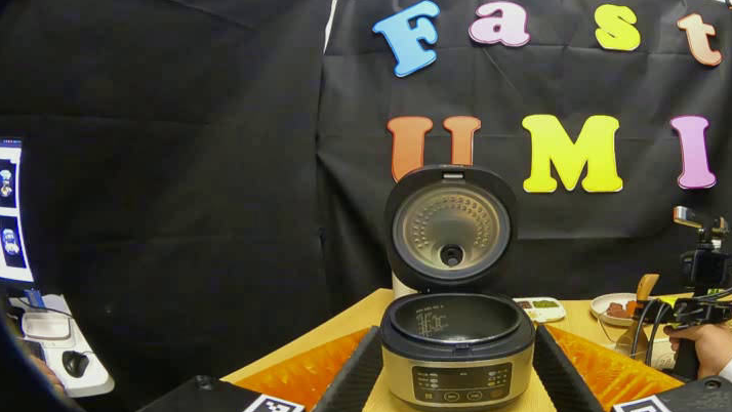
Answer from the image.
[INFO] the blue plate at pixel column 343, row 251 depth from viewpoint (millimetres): not found
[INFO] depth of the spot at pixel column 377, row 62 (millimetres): 1173
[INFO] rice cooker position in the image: column 453, row 356
